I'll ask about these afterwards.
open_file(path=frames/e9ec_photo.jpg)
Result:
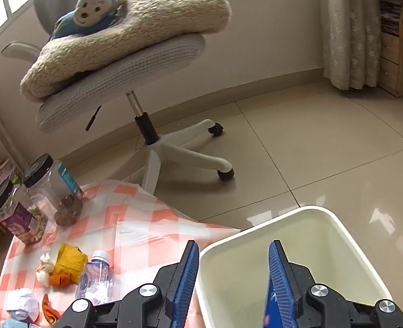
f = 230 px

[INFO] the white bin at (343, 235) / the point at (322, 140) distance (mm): 655
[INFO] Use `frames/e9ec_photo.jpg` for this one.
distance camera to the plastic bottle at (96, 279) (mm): 288
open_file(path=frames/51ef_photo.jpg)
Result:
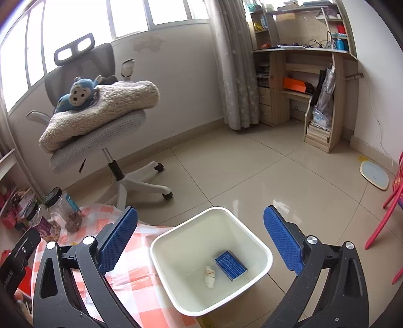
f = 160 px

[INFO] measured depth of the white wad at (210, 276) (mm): 433
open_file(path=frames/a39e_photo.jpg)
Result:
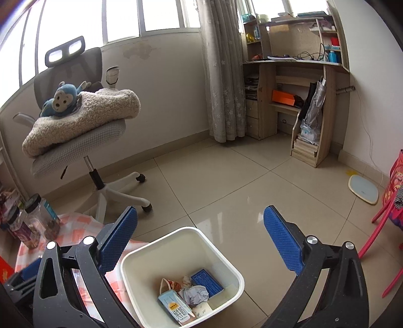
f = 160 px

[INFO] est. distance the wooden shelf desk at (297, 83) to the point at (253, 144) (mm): 685
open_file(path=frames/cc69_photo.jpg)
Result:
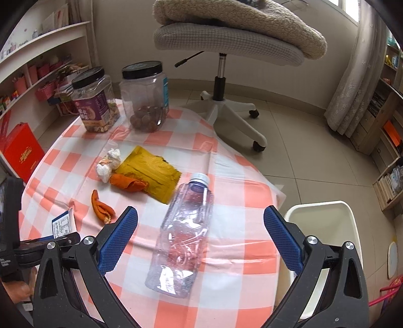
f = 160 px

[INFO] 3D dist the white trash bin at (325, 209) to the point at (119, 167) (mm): 452
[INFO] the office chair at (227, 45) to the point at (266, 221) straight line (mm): 382
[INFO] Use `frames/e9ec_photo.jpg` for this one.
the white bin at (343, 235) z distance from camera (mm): 263
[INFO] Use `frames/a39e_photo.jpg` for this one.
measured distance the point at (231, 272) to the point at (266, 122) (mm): 1327
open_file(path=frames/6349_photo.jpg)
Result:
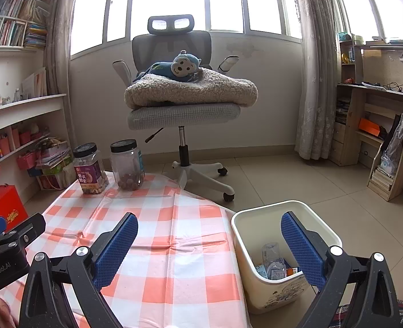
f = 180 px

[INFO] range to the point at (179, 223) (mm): 413
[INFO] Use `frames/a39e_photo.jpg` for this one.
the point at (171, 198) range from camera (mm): 866
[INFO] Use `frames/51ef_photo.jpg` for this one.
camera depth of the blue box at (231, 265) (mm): 442
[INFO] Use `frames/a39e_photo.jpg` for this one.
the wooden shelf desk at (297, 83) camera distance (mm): 980
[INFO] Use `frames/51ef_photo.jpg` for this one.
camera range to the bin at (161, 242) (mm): 350
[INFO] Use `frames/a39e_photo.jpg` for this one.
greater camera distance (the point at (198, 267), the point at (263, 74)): point at (263, 74)
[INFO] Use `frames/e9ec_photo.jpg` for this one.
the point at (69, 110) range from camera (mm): 447
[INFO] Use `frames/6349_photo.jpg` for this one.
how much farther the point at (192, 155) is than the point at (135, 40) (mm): 626
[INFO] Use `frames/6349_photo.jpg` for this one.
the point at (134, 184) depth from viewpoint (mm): 571
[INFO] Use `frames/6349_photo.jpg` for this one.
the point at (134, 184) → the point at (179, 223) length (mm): 249
